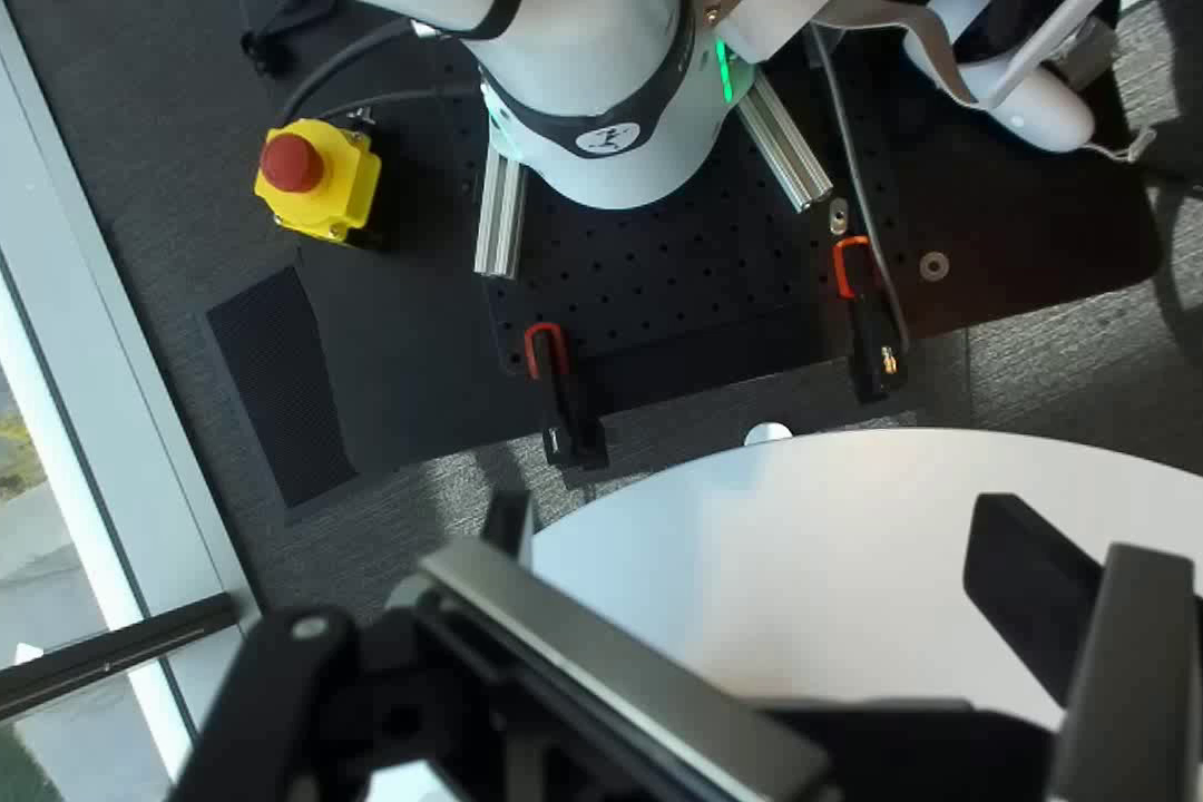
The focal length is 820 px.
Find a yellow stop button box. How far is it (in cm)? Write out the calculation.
Position in the image: (329, 189)
Edge pixels: (307, 235), (331, 124)
Size in pixels = sqrt((331 - 307)^2 + (235 - 124)^2) = 114 px
Real size: about 8.4 cm
Depth = focal length * real size / size in pixels = 820 * 8.4 / 114 = 60.4 cm
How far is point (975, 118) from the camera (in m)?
0.558
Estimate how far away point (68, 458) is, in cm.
155.9
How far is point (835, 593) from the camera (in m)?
0.581
